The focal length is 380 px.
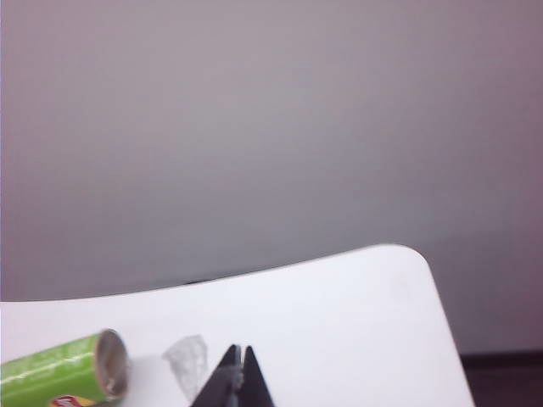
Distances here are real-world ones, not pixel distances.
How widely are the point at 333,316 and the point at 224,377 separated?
0.36 m

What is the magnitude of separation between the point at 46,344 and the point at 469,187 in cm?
73.4

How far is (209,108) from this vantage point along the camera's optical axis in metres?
0.71

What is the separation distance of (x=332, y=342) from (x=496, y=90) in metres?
0.50

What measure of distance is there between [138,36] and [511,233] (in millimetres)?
793

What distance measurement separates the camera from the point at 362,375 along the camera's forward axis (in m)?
0.35

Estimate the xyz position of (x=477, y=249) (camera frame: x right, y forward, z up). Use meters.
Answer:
(0.421, 0.813, -0.099)

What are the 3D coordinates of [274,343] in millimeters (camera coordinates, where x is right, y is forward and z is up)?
(-2, 412, -151)

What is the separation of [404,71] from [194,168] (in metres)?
0.43

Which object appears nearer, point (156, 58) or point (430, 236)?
point (156, 58)

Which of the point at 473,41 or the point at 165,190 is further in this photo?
the point at 165,190

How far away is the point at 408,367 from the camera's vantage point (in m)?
0.35

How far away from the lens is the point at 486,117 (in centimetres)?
65.4

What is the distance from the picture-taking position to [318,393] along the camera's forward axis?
13.70 inches

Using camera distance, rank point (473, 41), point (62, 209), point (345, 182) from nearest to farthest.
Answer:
1. point (473, 41)
2. point (345, 182)
3. point (62, 209)

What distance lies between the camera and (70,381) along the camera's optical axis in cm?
36.3

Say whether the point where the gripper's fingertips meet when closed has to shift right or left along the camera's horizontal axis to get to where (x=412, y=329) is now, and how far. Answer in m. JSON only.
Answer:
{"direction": "right", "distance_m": 0.143}

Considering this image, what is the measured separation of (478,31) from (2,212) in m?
1.06

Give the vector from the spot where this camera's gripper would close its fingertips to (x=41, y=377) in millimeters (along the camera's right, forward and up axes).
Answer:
(-213, 269, -129)

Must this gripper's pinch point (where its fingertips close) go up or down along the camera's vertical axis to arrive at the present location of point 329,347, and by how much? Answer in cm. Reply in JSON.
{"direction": "down", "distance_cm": 10.9}

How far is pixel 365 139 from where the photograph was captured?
705mm

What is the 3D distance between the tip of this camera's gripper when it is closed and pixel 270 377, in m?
0.31

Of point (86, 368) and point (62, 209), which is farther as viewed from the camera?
point (62, 209)

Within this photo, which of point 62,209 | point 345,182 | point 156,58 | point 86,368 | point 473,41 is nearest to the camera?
point 86,368

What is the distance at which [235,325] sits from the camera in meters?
0.45

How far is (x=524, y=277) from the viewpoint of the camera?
84.5cm

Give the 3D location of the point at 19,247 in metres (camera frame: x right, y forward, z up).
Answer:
(-0.658, 0.991, -0.115)
